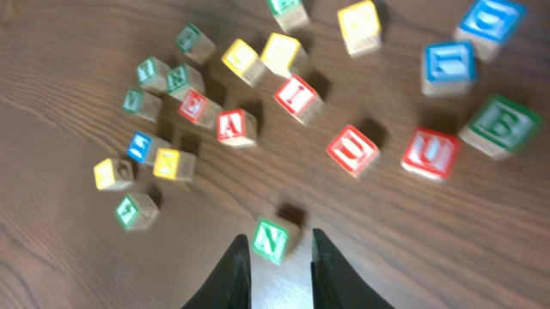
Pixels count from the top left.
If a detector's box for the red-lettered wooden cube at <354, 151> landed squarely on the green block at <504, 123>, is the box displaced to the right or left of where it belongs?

right

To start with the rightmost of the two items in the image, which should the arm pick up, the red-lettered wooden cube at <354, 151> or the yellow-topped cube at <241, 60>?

the red-lettered wooden cube

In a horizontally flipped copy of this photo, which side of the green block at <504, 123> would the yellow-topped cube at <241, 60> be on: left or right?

right

